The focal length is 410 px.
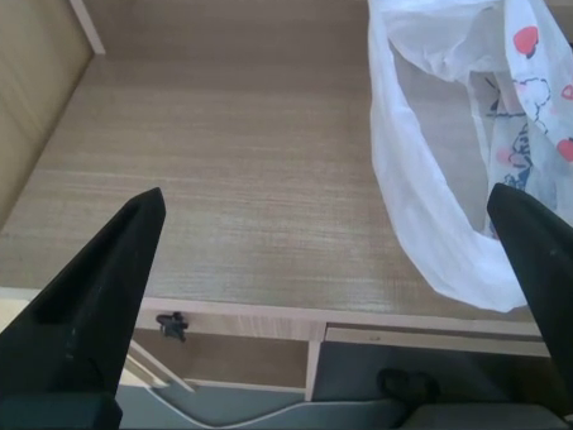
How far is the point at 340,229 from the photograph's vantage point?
0.390 metres

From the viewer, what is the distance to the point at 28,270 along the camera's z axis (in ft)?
1.216

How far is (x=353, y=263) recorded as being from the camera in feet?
1.217

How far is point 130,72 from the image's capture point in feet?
1.694

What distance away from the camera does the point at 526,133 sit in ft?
1.407

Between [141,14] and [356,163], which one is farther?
[141,14]

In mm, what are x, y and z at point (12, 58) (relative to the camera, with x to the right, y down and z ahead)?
(-268, -153, 410)

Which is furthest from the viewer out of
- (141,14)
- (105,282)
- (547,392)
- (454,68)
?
(547,392)

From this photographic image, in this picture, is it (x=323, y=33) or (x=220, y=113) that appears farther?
(x=323, y=33)

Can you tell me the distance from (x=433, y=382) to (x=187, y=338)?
573 millimetres

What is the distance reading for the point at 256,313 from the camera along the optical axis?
0.360m

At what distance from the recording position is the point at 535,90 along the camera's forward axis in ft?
1.392

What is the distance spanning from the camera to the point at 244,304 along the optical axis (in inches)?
13.86

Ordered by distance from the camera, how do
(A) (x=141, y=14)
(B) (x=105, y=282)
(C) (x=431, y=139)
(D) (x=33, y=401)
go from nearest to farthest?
1. (D) (x=33, y=401)
2. (B) (x=105, y=282)
3. (C) (x=431, y=139)
4. (A) (x=141, y=14)

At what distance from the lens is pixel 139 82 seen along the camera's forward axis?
0.506 metres

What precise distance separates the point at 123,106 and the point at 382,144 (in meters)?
0.300

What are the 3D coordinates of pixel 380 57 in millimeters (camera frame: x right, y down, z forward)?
(78, -132, 357)

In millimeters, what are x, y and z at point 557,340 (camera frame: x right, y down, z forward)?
(62, 29, 96)

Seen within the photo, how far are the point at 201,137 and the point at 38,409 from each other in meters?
0.411

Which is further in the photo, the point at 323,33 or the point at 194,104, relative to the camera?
the point at 323,33

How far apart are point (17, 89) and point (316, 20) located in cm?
37.3

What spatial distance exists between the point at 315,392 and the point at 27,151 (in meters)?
0.790

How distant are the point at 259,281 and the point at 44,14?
36.9cm
